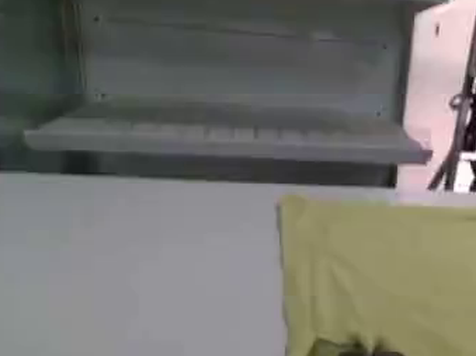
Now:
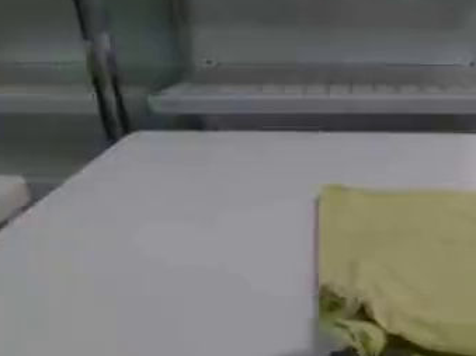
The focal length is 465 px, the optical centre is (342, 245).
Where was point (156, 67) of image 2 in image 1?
[37, 98]
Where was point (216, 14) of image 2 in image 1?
[113, 46]
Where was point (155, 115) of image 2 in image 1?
[31, 150]
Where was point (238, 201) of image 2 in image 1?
[96, 262]
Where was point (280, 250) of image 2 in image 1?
[136, 327]
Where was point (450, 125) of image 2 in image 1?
[357, 172]
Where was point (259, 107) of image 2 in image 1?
[154, 146]
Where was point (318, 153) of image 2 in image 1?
[204, 204]
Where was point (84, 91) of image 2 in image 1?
out of view
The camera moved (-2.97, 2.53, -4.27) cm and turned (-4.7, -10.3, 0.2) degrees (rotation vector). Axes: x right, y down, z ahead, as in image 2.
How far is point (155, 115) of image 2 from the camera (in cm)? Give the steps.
Same point in image 1: (31, 150)
Lens distortion: small
Corrected for the turn = (31, 150) rotated by (4.7, 10.3, -0.2) degrees = (135, 121)
Disparity in x = 135 − 155 = -20 px
Pixels from centre = 135 − 342 = -207 px
Depth = (focal length × move right − pixels from centre × move ahead) ÷ disparity = (465 × (-2.97) − (-207) × (-4.27)) ÷ (-20) = (-1381.05 − 883.89) ÷ (-20) = -2264.94 ÷ (-20) = 113.2 cm
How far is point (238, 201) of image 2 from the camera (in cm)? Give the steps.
Same point in image 1: (96, 262)
Lens distortion: small
Corrected for the turn = (96, 262) rotated by (4.7, 10.3, -0.2) degrees = (195, 225)
Disparity in x = 195 − 238 = -43 px
Pixels from centre = 195 − 342 = -147 px
Depth = (focal length × move right − pixels from centre × move ahead) ÷ disparity = (465 × (-2.97) − (-147) × (-4.27)) ÷ (-43) = (-1381.05 − 627.69) ÷ (-43) = -2008.74 ÷ (-43) = 46.7 cm
